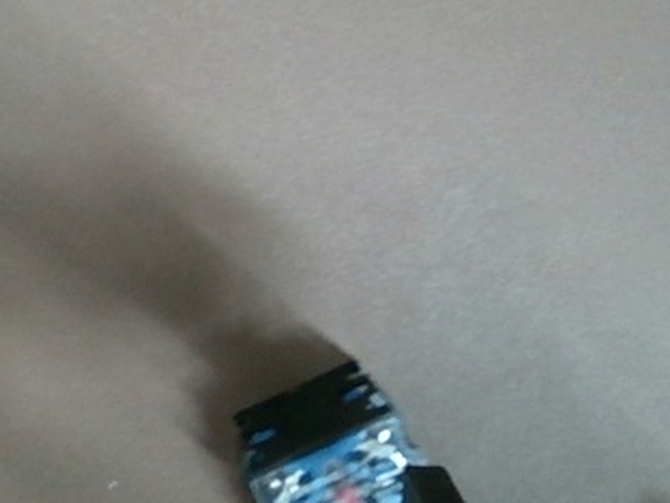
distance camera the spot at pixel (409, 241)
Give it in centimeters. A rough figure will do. I'd say 19 centimeters.
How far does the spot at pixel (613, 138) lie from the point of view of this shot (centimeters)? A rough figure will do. It's about 20 centimeters away.
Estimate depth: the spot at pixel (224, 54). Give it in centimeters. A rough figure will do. I'd estimate 17 centimeters.
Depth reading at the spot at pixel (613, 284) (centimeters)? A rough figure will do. It's about 21 centimeters away.
